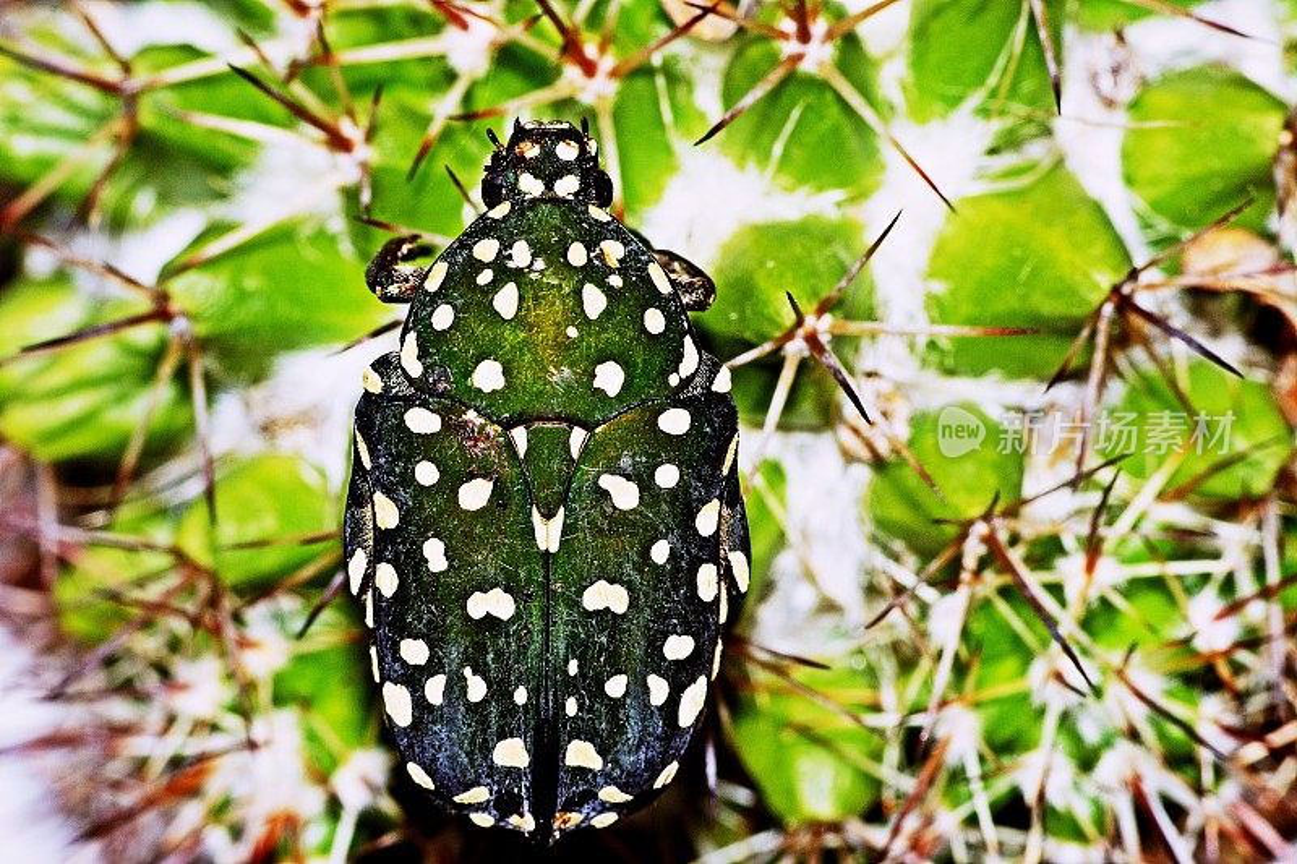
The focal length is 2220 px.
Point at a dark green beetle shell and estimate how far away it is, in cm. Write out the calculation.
Pixel: (545, 508)
Endpoints: (545, 834), (550, 124)
Span in the image = sqrt((550 - 545)^2 + (834 - 124)^2) = 710 px
True span: about 2.3 cm
Distance = focal length * true span / span in the image = 2220 * 2.3 / 710 = 7.2 cm
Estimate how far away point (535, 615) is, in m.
0.072
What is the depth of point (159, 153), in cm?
8.1
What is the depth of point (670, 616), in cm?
7.1
